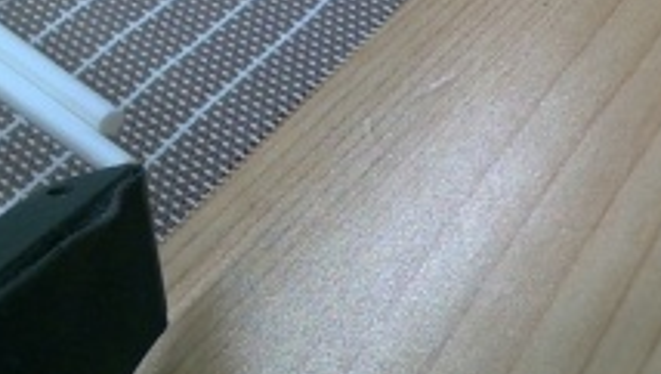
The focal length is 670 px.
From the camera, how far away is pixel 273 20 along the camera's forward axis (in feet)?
0.451

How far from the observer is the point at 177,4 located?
0.142 meters

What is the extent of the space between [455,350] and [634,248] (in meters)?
0.035

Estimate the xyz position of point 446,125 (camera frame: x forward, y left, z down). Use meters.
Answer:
(0.121, -0.021, -0.011)

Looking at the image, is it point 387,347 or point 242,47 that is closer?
point 387,347

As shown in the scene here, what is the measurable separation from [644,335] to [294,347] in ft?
0.178

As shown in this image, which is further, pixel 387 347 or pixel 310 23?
pixel 310 23

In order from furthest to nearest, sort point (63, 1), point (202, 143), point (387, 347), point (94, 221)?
1. point (63, 1)
2. point (202, 143)
3. point (387, 347)
4. point (94, 221)

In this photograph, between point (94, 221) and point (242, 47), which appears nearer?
point (94, 221)

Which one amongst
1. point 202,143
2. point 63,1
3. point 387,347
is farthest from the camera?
point 63,1

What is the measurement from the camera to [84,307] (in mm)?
76

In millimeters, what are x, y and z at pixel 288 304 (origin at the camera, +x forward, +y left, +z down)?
(108, 6, 18)

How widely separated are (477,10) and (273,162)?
52 mm

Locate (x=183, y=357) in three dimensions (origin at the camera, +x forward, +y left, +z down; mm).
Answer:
(106, 22, 26)

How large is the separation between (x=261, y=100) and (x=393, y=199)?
0.032 m

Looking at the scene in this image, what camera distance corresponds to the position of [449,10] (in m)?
0.135

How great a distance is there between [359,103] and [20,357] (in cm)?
7.5

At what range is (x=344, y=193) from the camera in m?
0.116

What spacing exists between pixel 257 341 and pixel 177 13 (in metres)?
0.070

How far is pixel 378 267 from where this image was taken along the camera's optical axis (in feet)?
0.357

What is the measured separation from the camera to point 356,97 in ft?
0.414

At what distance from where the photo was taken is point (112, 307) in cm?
8.0

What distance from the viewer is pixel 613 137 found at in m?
0.116
